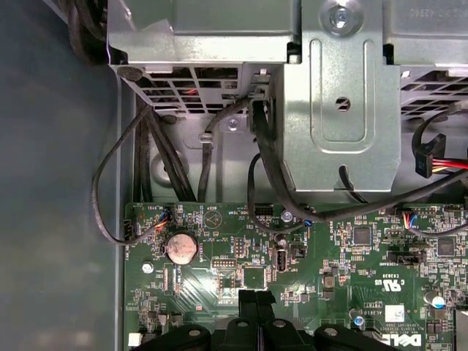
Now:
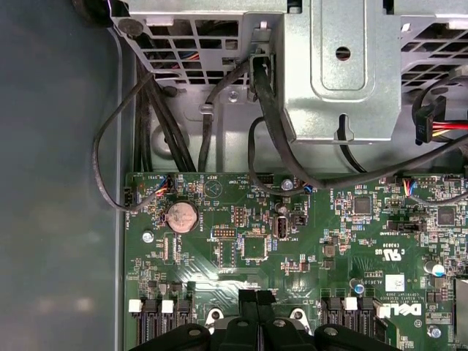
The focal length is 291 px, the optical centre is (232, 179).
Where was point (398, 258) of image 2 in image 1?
[398, 289]
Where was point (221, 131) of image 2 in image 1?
[221, 159]
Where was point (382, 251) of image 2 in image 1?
[381, 281]
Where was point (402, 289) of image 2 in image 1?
[402, 319]
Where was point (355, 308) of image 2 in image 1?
hidden
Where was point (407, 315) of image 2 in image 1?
[407, 346]
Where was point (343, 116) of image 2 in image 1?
[342, 168]
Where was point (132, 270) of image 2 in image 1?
[132, 301]
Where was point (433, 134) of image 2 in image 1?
[432, 170]
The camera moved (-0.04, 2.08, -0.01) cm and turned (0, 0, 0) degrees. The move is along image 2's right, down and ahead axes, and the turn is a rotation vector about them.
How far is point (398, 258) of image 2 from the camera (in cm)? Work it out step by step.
Same point in image 1: (398, 289)
Lens distortion: small
Corrected for the turn = (398, 289) rotated by (0, 0, 0) degrees = (398, 289)
Shift in y = 289 − 258 = 31 px
Pixels from centre = 289 − 179 = 110 px
Depth = (focal length × move down − pixels from centre × move ahead) ÷ shift = (291 × 2.08 − 110 × (-0.01)) ÷ 31 = (605.28 − (-1.1)) ÷ 31 = 606.38 ÷ 31 = 19.6 cm
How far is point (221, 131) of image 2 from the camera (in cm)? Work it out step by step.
Same point in image 1: (221, 159)
Lens distortion: small
Corrected for the turn = (221, 159) rotated by (0, 0, 0) degrees = (221, 159)
Shift in y = 159 − 131 = 28 px
Pixels from centre = 159 − 179 = -20 px
Depth = (focal length × move down − pixels from centre × move ahead) ÷ shift = (291 × 2.08 − (-20) × (-0.01)) ÷ 28 = (605.28 − 0.2) ÷ 28 = 605.08 ÷ 28 = 21.6 cm
